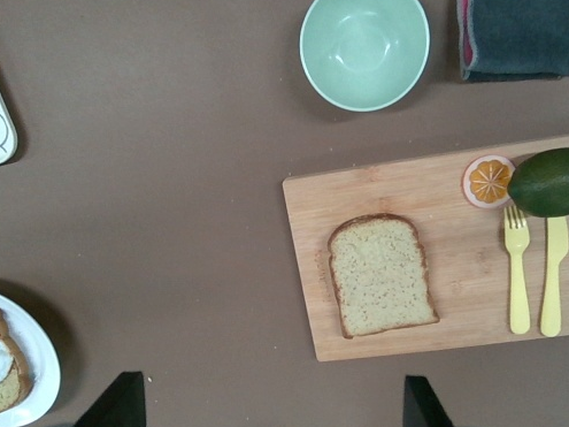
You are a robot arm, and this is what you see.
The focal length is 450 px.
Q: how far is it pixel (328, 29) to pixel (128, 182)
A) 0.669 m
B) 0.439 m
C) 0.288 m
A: C)
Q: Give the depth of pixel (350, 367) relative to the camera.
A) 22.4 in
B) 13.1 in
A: A)
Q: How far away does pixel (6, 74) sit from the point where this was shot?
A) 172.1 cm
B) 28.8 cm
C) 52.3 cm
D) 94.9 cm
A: C)
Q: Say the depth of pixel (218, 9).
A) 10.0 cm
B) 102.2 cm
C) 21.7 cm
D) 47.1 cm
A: D)
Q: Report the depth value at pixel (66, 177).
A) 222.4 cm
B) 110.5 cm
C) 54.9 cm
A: C)
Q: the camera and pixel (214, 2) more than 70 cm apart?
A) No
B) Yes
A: A)
